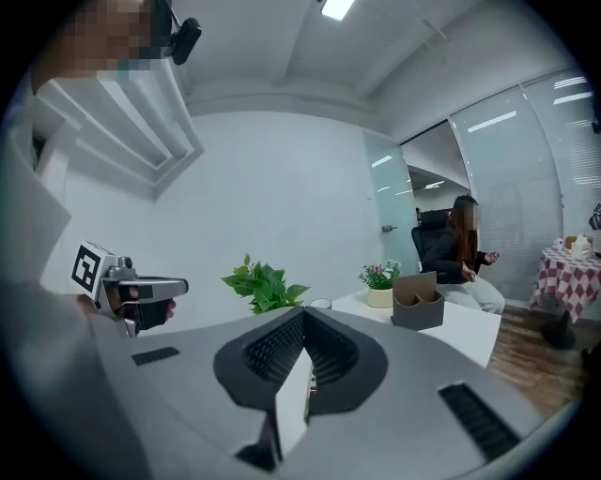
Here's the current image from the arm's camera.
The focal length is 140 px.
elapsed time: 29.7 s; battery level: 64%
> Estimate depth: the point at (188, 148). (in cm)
101
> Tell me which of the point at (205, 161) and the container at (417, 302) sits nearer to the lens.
container at (417, 302)
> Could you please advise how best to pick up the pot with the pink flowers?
Grip the pot gently, keeping it upright.
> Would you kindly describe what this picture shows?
A wide-angle view from a gripper shows a white-walled room with potted plants and a divided organiser near a white table, a seated person with long hair, and a table with a checked cloth by glass partitions.
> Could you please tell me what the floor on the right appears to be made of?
It appears to be made of wood or a wood-look material.
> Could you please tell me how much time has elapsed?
29.7 s
